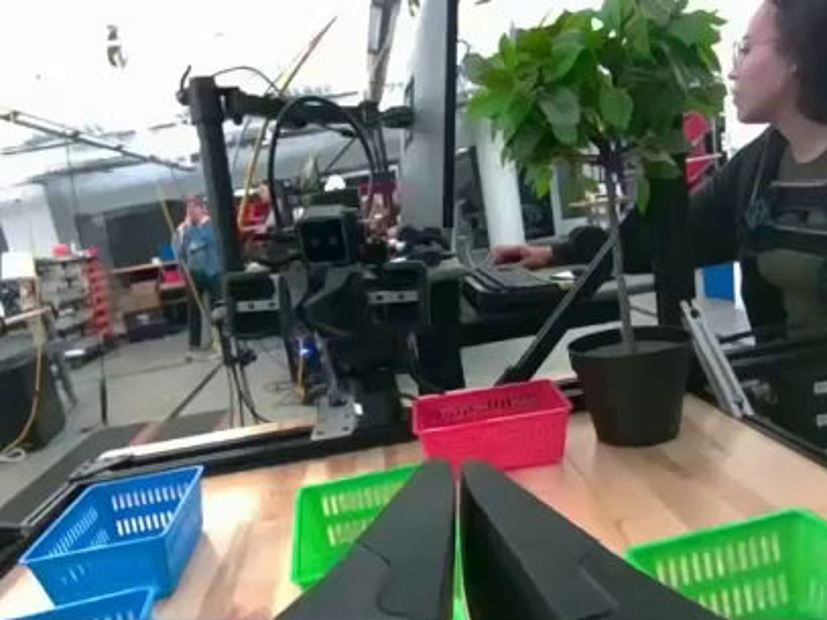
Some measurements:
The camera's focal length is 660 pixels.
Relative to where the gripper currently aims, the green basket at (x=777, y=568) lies twenty-two centimetres to the right and twenty centimetres down.
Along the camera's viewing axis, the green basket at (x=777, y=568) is forty centimetres out.
